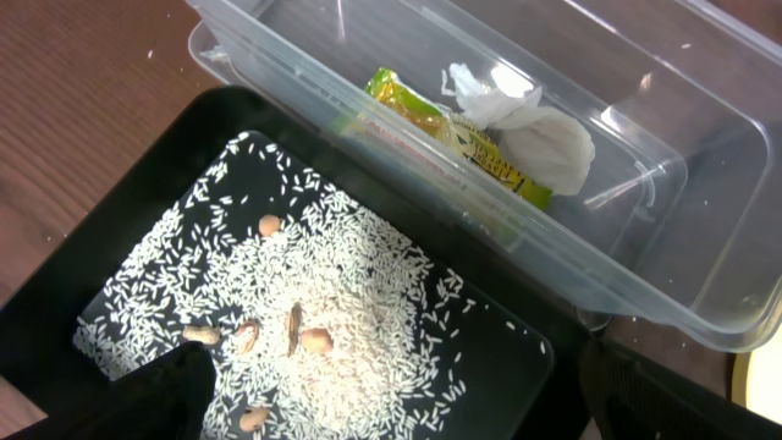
Q: The gripper must shift which way to line up with the black tray at pixel <44, 367>, left or right?
A: Left
